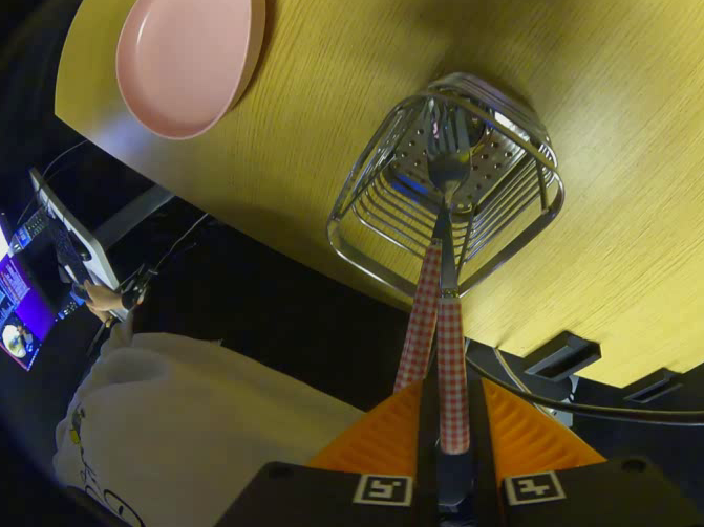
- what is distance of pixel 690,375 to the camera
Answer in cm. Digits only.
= 24.4
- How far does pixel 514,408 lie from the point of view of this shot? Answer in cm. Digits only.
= 10.2
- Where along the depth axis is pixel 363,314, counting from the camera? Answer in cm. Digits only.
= 33.9
